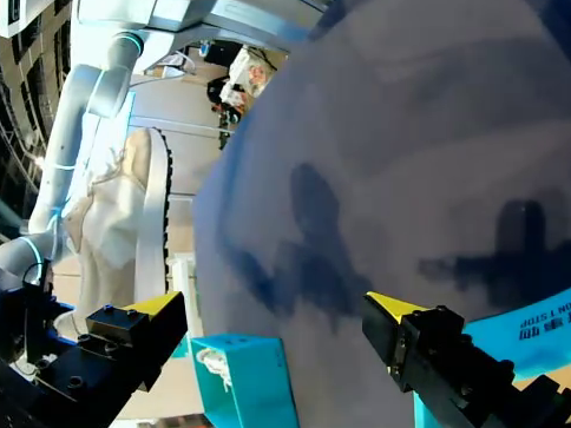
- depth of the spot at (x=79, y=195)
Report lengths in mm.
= 188
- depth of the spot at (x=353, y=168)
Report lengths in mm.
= 386
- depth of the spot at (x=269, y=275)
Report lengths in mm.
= 581
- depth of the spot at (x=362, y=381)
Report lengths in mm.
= 332
